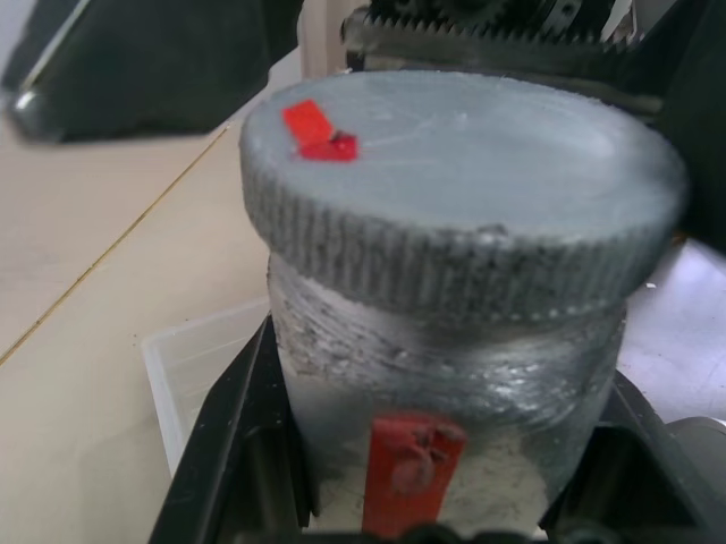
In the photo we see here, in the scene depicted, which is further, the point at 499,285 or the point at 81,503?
the point at 81,503

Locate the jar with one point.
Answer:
(445, 391)

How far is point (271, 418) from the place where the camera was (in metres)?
0.062

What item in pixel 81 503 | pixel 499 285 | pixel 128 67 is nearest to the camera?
pixel 499 285

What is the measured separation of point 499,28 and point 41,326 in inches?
13.63

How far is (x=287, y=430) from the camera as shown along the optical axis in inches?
2.44

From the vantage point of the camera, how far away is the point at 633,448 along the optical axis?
0.060m

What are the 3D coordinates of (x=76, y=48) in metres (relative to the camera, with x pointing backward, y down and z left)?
(-0.069, -0.036, 0.045)

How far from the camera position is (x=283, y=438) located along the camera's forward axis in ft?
0.201

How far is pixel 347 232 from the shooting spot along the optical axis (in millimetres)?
50

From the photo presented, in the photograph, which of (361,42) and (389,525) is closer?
(389,525)

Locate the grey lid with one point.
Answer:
(454, 171)

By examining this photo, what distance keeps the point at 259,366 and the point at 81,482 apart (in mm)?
210

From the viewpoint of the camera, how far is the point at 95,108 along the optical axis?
7.5cm

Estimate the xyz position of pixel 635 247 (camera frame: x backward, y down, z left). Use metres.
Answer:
(-0.049, -0.003, -0.030)

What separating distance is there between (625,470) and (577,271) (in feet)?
0.107

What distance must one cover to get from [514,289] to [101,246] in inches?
16.66

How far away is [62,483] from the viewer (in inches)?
8.54

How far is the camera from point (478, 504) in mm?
60
